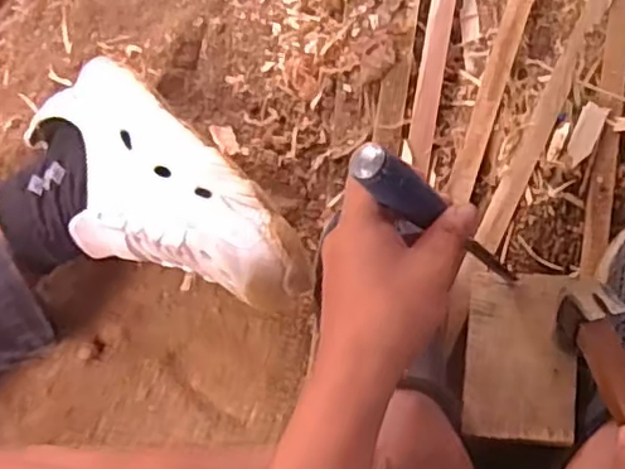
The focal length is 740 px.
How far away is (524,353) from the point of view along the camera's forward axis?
53.6 centimetres

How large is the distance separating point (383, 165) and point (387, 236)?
1.68 inches

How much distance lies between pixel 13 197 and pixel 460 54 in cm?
39.0

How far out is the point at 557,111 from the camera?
0.62 meters

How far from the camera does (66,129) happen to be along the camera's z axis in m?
0.64

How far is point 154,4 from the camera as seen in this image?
743mm

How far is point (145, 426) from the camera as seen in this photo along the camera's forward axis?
66.0 centimetres

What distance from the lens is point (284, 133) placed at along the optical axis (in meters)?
0.67

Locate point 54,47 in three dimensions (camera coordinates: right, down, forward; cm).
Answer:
(-23.1, -18.0, 75.0)

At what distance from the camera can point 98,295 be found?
697 mm

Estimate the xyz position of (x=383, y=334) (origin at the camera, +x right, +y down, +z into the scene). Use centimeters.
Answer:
(3.8, 4.8, 36.8)

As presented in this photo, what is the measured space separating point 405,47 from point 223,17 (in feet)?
0.59

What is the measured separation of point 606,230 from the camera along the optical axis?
59.9 centimetres

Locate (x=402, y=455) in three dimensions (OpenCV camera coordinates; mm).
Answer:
(62, 139, 484)

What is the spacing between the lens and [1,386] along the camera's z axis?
68.1 cm
